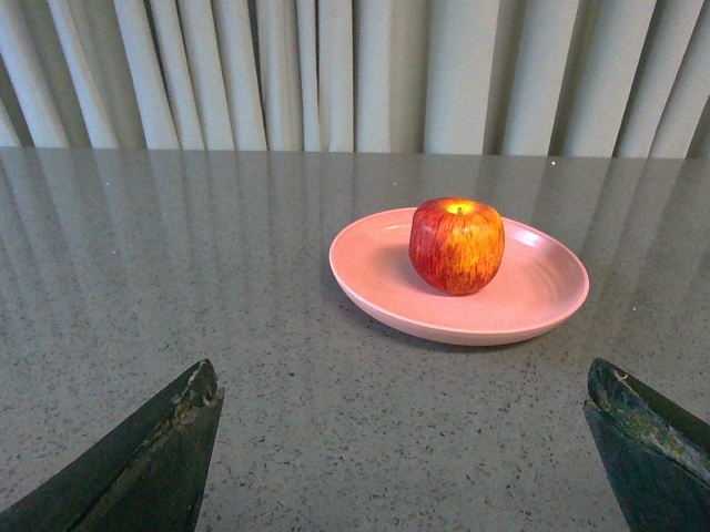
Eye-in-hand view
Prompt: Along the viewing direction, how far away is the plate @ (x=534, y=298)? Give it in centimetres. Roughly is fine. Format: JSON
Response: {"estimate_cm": 33}

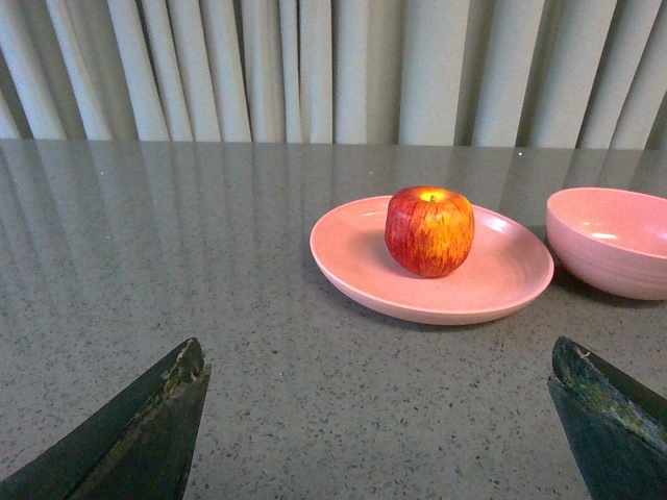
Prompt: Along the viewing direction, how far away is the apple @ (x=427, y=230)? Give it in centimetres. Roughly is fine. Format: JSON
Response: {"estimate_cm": 29}

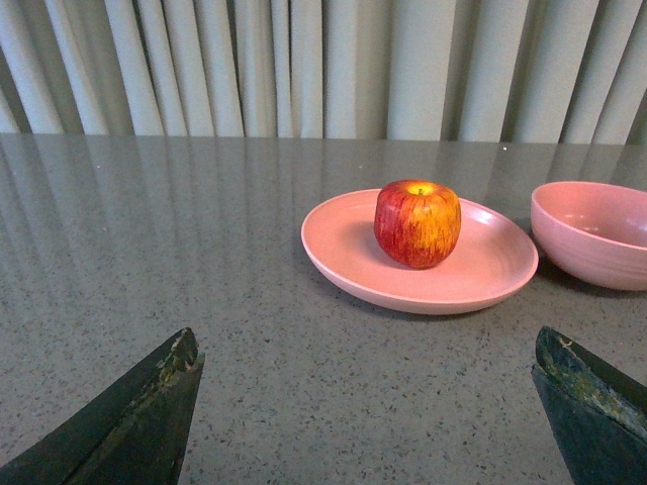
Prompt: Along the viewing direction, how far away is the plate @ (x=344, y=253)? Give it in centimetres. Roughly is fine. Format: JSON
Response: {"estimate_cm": 35}

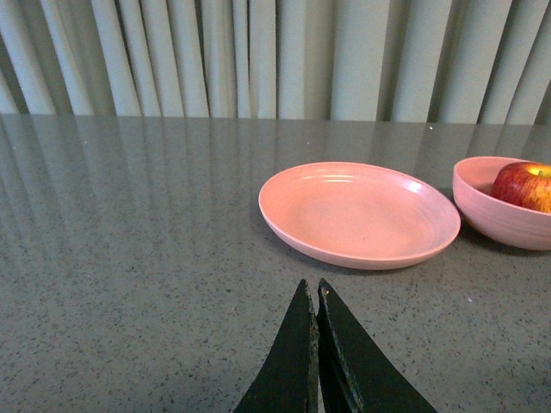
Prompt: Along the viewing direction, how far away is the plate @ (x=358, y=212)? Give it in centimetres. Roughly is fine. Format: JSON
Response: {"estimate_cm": 37}

